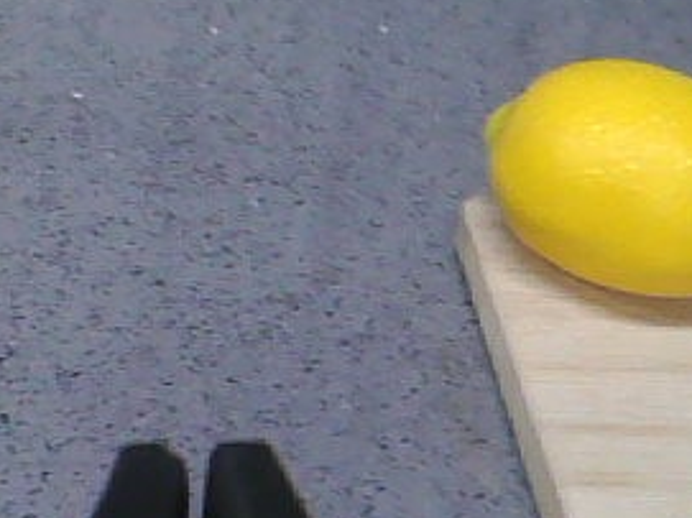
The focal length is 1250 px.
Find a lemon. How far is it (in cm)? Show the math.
Pixel: (647, 182)
Endpoints: (648, 65), (648, 294)
Size in pixels = 294 - 65 = 229 px
Real size ≈ 6.5 cm
Distance from the camera = focal length * real size / size in pixels = 1250 * 6.5 / 229 = 35.5 cm
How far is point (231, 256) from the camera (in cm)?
41.0
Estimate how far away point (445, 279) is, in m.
0.407
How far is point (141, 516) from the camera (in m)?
0.097
